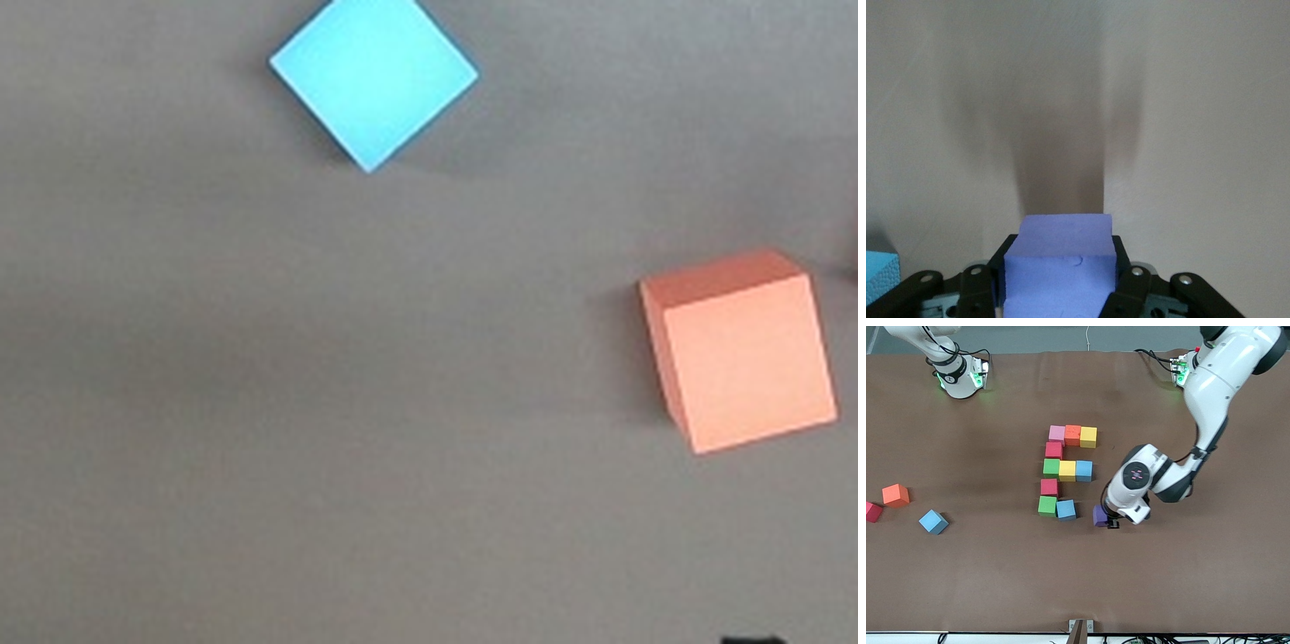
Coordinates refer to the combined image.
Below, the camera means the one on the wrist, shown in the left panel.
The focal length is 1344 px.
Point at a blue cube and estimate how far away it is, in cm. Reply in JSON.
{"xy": [375, 71], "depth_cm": 52.8}
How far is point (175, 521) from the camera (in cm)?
60.8
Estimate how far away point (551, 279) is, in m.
0.60
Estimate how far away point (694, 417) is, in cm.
54.5
